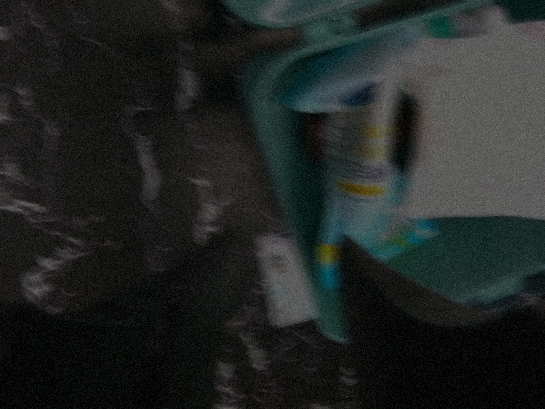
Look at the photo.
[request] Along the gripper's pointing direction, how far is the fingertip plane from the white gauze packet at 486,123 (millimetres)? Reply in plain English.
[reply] Roughly 73mm.
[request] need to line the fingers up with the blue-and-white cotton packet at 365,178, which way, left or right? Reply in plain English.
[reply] Right, no doubt.
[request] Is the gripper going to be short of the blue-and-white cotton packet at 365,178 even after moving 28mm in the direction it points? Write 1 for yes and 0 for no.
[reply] 1
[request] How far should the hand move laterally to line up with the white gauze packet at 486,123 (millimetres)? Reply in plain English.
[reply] About 109mm right.
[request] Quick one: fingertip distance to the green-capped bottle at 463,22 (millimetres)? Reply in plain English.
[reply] That's about 186mm.
